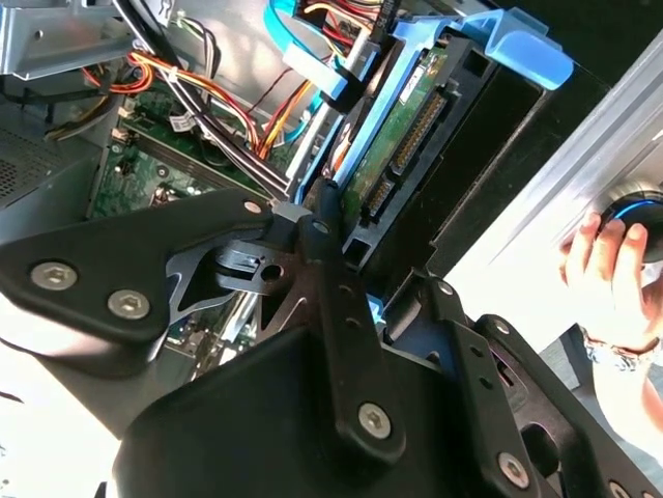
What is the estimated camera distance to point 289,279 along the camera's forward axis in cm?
11.3

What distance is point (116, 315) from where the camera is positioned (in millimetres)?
65

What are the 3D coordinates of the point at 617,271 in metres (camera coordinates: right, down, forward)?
(0.250, 0.021, 0.352)

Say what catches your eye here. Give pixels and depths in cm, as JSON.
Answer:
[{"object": "disk", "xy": [407, 135], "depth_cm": 11.5}]

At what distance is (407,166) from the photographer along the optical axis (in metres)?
0.117

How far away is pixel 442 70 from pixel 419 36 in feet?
0.094

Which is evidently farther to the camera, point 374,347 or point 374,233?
point 374,233

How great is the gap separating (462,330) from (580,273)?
1.140ft

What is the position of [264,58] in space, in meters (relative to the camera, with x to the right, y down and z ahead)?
(-0.055, -0.156, 0.339)

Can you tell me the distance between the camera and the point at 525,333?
1.569 ft

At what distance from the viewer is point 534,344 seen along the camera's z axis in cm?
48.6

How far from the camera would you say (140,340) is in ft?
0.211

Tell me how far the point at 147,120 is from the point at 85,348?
1.060 ft

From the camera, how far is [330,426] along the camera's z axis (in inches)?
2.46

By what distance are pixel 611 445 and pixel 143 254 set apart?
0.106 metres

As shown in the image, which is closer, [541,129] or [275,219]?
[275,219]

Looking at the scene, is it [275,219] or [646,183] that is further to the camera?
[646,183]

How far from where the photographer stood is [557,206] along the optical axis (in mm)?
392
